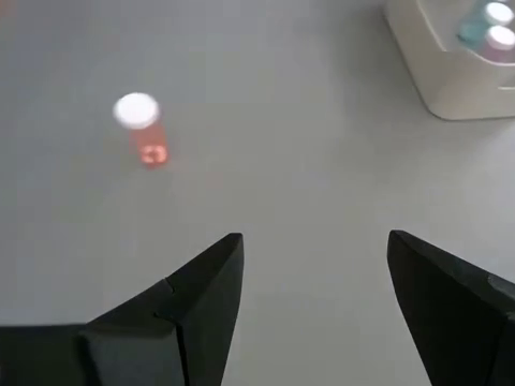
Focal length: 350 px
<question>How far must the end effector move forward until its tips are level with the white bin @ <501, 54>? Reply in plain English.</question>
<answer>Along the tool axis, the white bin @ <501, 54> sits beyond the tool tip by 246 millimeters.</answer>
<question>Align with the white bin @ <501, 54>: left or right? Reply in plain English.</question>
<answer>The lateral correction needed for the white bin @ <501, 54> is to the right.</answer>
